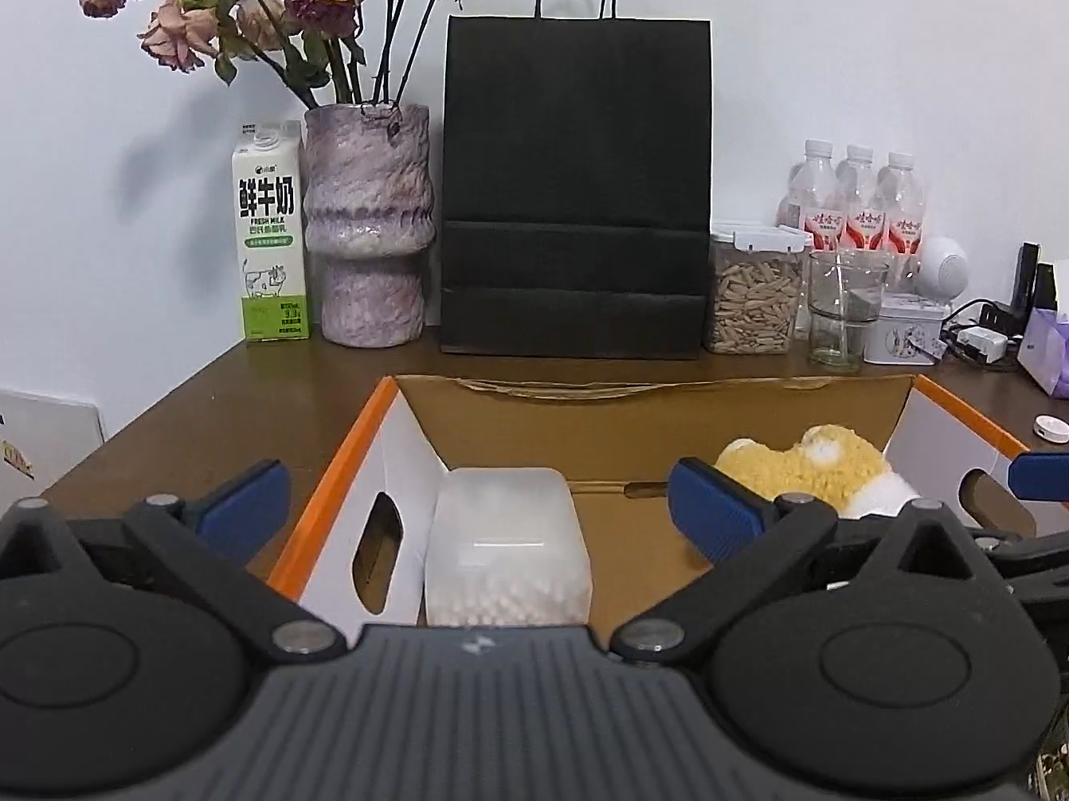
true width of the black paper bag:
25.0cm
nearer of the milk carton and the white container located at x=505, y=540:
The white container
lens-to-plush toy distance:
24.6cm
